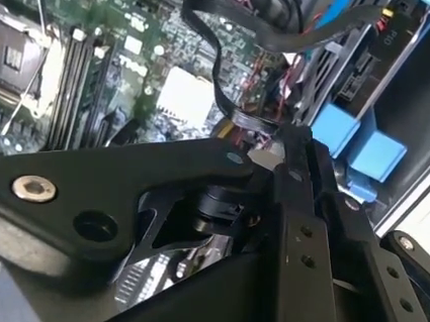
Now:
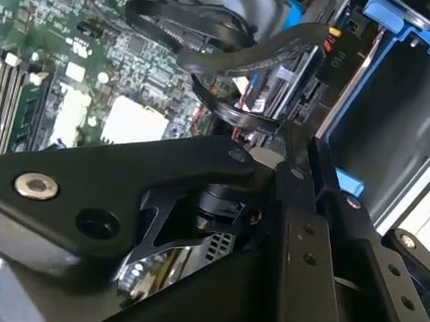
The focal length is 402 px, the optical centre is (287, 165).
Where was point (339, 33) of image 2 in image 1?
[392, 14]
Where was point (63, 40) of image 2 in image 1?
[122, 16]
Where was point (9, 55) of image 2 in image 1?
[76, 30]
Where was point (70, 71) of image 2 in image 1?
[128, 44]
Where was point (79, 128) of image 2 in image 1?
[136, 97]
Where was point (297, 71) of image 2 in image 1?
[348, 45]
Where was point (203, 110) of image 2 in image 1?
[251, 80]
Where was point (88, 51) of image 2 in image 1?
[145, 26]
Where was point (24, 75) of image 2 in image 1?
[88, 49]
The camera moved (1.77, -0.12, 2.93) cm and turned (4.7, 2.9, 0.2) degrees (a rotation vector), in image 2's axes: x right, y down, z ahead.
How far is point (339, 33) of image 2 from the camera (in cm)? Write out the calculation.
Match in image 1: (392, 14)
Lens distortion: small
With the camera's turn undone = (392, 14) rotated by (-4.7, -2.9, -0.2) degrees = (368, 52)
Parallax in x = 368 - 339 = 29 px
Pixels from centre = 368 - 287 = 81 px
Depth = (focal length * move right - pixels from centre * move ahead) / parallax = (402 * 1.77 - 81 * 2.93) / 29 = (711.54 - 237.33) / 29 = 474.21 / 29 = 16.4 cm
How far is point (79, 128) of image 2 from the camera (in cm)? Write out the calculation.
Match in image 1: (136, 97)
Lens distortion: small
With the camera's turn undone = (136, 97) rotated by (-4.7, -2.9, -0.2) degrees = (114, 130)
Parallax in x = 114 - 79 = 35 px
Pixels from centre = 114 - 287 = -173 px
Depth = (focal length * move right - pixels from centre * move ahead) / parallax = (402 * 1.77 - (-173) * 2.93) / 35 = (711.54 - (-506.89)) / 35 = 1218.43 / 35 = 34.8 cm
